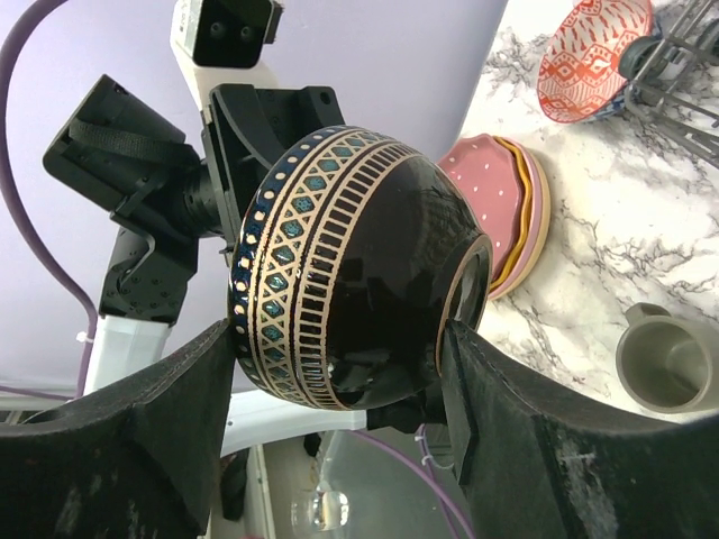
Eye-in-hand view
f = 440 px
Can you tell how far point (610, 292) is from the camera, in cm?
approximately 40.4 cm

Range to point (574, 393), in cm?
approximately 8.5 cm

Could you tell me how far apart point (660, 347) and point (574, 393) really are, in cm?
approximately 31.3 cm

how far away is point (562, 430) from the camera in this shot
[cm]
approximately 6.6 cm

